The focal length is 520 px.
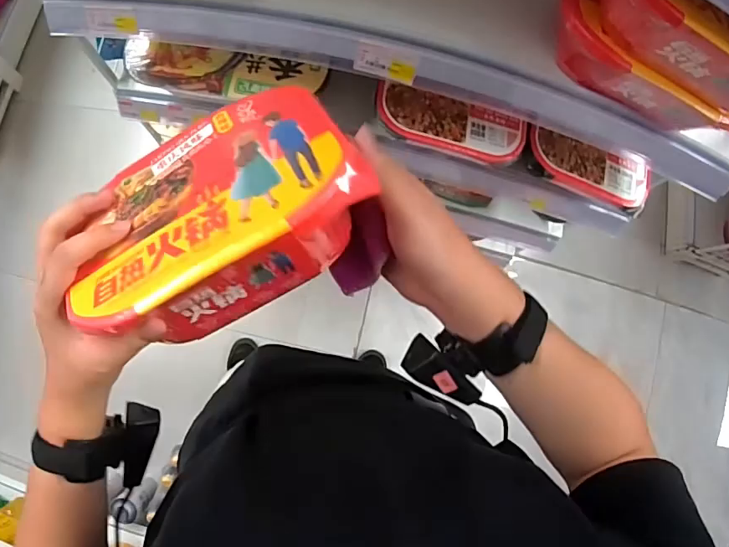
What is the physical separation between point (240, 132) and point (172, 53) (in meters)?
0.271

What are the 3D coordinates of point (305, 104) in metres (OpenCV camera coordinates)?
(-0.034, -0.106, 0.309)

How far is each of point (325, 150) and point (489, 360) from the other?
7.33 inches

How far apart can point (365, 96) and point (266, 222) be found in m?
0.384

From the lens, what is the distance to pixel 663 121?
0.383m

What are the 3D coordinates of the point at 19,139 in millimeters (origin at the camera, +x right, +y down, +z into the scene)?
(-1111, -462, 1372)

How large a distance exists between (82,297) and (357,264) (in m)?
0.187

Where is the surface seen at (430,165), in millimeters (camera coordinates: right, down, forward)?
(104, -161, 764)

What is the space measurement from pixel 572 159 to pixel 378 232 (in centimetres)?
31.8

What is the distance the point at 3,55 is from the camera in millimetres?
1228

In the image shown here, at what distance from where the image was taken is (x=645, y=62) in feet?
1.024

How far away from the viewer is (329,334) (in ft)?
4.591

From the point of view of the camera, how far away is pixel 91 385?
1.007ft

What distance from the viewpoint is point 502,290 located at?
0.347 m

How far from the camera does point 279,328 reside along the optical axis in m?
1.396

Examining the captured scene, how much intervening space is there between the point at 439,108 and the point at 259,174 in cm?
30.5

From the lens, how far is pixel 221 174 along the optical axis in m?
0.294

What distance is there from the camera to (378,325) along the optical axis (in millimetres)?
1423
